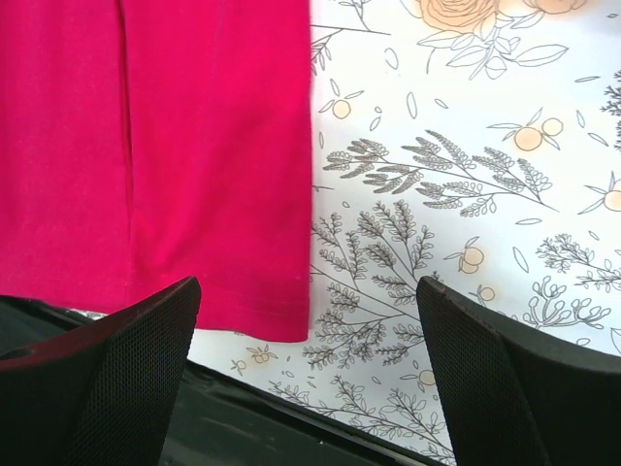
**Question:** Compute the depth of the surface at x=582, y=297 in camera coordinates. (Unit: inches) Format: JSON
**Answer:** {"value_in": 7.0}

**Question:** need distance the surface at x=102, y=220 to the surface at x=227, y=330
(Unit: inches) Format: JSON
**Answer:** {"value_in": 4.0}

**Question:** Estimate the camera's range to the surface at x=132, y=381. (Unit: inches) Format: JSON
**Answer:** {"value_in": 3.7}

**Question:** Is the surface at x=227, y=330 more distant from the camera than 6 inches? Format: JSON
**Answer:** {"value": true}

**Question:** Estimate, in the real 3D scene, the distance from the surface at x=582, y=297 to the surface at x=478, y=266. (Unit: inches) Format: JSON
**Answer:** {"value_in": 1.9}

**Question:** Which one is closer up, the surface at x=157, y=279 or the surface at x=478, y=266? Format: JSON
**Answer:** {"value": "surface at x=478, y=266"}

